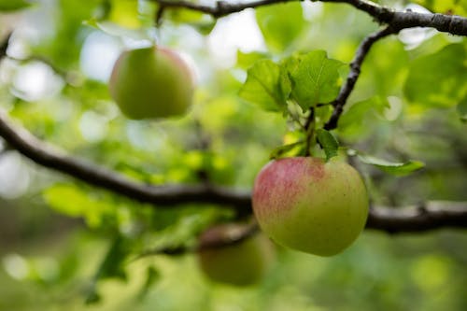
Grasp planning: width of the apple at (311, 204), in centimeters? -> About 6.8 cm, judging by the image.
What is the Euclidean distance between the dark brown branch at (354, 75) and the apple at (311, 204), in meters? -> Best guess: 0.083 m.
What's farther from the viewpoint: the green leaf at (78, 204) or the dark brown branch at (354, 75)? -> The green leaf is the more distant one.
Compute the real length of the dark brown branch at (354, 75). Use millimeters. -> Best guess, 72 mm.
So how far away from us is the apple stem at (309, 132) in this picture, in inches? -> Its depth is about 19.0 in.
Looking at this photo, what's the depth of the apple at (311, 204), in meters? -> Looks like 0.443 m.
